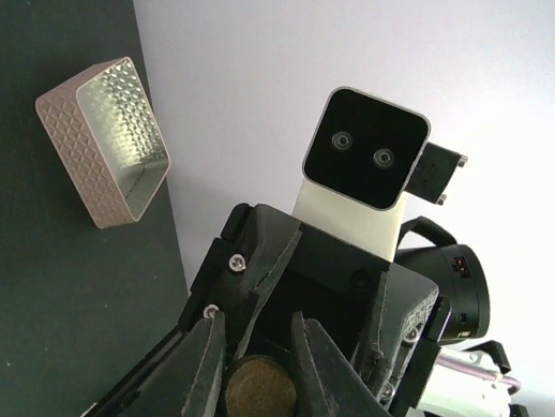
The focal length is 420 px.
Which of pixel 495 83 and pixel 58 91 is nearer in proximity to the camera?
pixel 58 91

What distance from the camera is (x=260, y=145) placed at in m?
0.769

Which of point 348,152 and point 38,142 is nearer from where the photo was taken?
point 348,152

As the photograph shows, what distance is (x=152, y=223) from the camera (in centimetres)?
65.7

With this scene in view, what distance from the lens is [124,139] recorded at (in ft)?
1.982

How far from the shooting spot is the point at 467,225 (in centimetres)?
74.1

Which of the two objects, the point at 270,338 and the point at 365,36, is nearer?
the point at 270,338

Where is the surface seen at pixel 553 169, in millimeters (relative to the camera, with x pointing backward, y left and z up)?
(-713, -459, 65)

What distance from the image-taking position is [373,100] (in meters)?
0.174

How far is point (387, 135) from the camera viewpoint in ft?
0.568

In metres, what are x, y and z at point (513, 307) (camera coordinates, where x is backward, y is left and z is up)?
(-0.751, -0.411, -0.171)

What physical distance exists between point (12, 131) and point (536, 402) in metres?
0.910

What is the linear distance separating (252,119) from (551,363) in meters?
0.682

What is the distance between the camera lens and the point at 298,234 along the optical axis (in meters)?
0.157

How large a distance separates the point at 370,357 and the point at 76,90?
42.8cm

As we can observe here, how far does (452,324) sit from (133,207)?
1.380 feet

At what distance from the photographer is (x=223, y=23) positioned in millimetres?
756

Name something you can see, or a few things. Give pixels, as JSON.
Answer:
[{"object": "textured tray", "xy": [106, 154]}]
